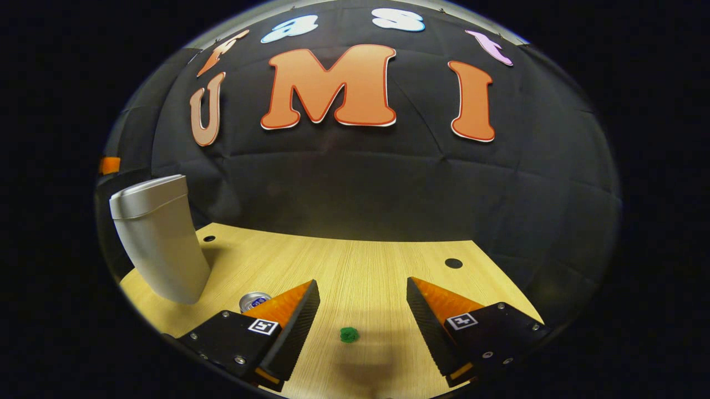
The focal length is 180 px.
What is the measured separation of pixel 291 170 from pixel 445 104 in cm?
45.4

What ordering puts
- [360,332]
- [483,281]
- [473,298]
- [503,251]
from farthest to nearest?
[503,251]
[483,281]
[473,298]
[360,332]

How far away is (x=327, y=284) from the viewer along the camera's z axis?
13.16 inches

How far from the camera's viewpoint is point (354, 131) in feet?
1.289

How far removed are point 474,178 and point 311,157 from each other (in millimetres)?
447

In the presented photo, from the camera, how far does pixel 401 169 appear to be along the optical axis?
16.72 inches

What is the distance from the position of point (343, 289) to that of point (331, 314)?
7.4 centimetres

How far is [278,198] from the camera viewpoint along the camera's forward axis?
0.490 m

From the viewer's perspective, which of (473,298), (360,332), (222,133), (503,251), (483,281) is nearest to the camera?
(360,332)

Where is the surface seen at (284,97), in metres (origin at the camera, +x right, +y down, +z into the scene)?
(-0.187, -0.320, 0.361)

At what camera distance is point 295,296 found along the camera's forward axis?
0.362 ft

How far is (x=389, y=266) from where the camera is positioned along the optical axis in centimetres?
40.1

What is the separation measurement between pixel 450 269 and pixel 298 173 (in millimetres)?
482

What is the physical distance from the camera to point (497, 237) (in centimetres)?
48.2

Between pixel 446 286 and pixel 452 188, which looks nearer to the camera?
pixel 446 286

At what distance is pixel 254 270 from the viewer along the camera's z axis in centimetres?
35.1

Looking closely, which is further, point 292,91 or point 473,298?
point 292,91

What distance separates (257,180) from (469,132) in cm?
61.8

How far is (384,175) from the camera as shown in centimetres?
43.6

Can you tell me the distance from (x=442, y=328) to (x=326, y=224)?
47.0 cm

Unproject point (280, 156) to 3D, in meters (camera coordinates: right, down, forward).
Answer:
(-0.202, -0.146, 0.432)

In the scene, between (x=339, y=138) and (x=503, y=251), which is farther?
(x=503, y=251)

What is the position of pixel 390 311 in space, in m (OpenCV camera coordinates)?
(0.062, 0.218, 0.261)
